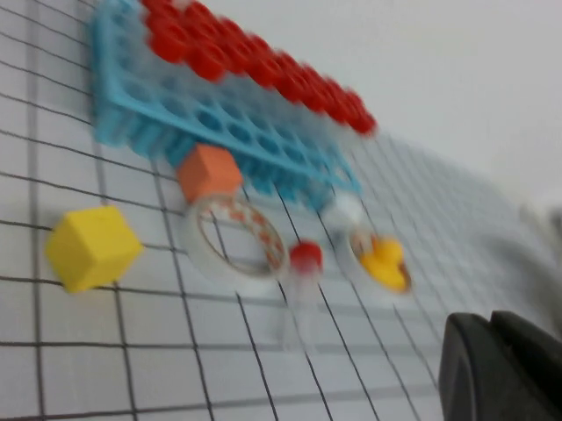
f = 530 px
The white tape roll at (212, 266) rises 1.7 centimeters from the tabletop.
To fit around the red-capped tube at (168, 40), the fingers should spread 2.6 centimeters.
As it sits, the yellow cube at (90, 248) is 3.5 centimeters tall.
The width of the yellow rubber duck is 5.0 centimeters.
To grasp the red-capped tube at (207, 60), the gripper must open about 2.5 centimeters.
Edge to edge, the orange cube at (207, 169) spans 4.9 centimeters.
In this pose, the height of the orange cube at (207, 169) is 3.6 centimeters.
